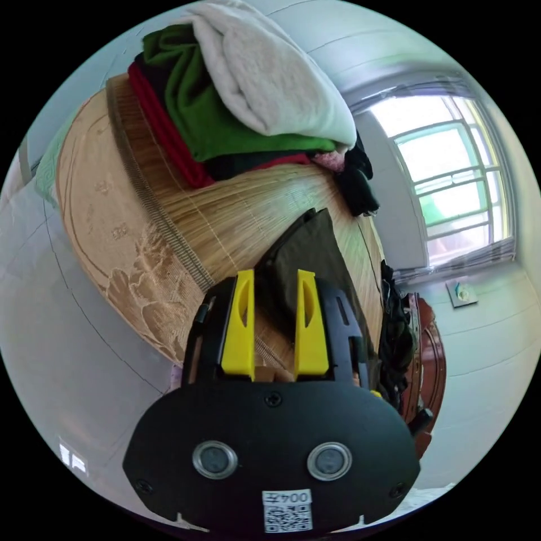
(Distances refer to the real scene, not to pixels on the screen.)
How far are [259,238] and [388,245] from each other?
282.9 centimetres

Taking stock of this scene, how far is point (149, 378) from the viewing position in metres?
0.491

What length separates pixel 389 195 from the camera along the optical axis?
179.7cm

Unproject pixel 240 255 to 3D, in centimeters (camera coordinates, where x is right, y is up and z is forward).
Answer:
(-4.3, 2.8, 20.7)

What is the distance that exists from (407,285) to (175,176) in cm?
332.4

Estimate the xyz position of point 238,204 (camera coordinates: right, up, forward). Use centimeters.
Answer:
(-5.2, 10.7, 22.2)

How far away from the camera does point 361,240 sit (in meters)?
0.812

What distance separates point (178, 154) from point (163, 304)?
19.0 centimetres

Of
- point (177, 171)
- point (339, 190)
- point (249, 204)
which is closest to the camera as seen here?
point (177, 171)

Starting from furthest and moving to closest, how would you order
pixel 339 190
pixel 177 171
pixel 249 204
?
1. pixel 339 190
2. pixel 249 204
3. pixel 177 171

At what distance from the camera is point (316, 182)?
0.499 meters

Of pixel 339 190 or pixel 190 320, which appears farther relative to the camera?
pixel 339 190

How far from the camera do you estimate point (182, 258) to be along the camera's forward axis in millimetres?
150

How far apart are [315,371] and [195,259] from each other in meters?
0.155

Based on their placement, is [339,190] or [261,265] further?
[339,190]

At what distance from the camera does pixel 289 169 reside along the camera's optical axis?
37.9 centimetres

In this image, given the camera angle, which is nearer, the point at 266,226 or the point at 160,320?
the point at 160,320

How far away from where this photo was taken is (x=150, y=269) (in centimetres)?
15.1

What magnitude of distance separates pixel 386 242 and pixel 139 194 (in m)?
2.954

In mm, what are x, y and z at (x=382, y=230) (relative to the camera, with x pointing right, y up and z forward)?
(1770, 736, 2155)

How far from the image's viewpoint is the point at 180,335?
181 millimetres

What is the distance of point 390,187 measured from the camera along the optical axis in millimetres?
1726

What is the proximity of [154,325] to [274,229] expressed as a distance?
0.795ft
